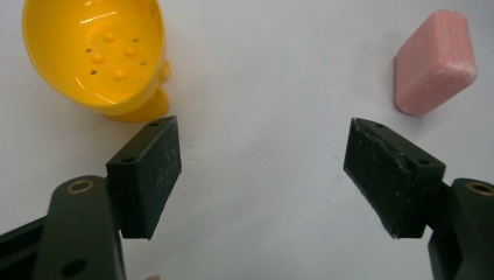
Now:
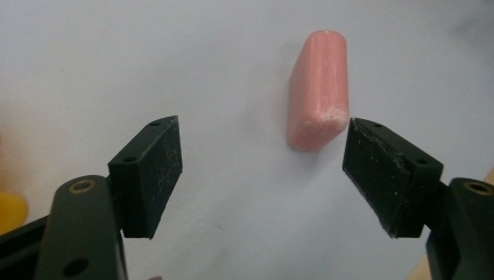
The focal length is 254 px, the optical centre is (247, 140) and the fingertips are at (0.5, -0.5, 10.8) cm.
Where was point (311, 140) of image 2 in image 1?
[430, 95]
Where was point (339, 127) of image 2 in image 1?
[469, 79]
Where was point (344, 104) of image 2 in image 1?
[472, 62]
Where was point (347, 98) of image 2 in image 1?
[474, 60]
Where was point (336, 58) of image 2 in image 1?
[462, 30]
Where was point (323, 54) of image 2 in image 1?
[449, 25]
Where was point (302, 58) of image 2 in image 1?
[421, 32]
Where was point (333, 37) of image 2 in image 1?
[458, 16]
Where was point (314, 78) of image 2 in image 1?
[442, 41]
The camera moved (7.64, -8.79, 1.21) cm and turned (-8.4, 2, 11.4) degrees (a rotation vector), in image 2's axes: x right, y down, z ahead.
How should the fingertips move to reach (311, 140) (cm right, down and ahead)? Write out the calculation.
In image 1: (430, 95)
Lens distortion: small
Without the rotation = (430, 95) rotated by (8.4, -2, -11.4) degrees = (409, 21)
Disparity in y = 21 - 140 = -119 px
Pixels from centre = 21 - 140 = -119 px
Depth = (focal length × move down - pixels from centre × move ahead) / disparity = (254 × (-8.79) - (-119) × 1.21) / (-119) = (-2232.66 - (-143.99)) / (-119) = -2088.67 / (-119) = 17.6 cm
Right of the camera = (x - centre x) × depth / focal length = (311 - 247) × 17.6 / 254 = 4.4 cm
Down from the camera = (y - centre y) × depth / focal length = (140 - 140) × 17.6 / 254 = 0.0 cm
Offset = (right, down, depth) - fingertips = (4.4, 0.0, 17.6) - (0.5, -0.5, 10.8) = (3.9, 0.5, 6.8) cm
Is that point where the fingertips would close? no
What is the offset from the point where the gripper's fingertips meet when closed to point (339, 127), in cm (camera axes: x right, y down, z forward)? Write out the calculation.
In image 1: (469, 79)
Lens distortion: small
Without the rotation = (469, 79) rotated by (8.4, -2, -11.4) degrees = (446, -4)
Disparity in y = -4 - 127 = -131 px
Pixels from centre = -4 - 140 = -144 px
Depth = (focal length × move down - pixels from centre × move ahead) / disparity = (254 × (-8.79) - (-144) × 1.21) / (-131) = (-2232.66 - (-174.24)) / (-131) = -2058.42 / (-131) = 15.7 cm
Right of the camera = (x - centre x) × depth / focal length = (339 - 247) × 15.7 / 254 = 5.7 cm
Down from the camera = (y - centre y) × depth / focal length = (127 - 140) × 15.7 / 254 = -0.8 cm
Offset = (right, down, depth) - fingertips = (5.7, -0.8, 15.7) - (0.5, -0.5, 10.8) = (5.2, -0.3, 4.9) cm
Is that point where the fingertips would close? no
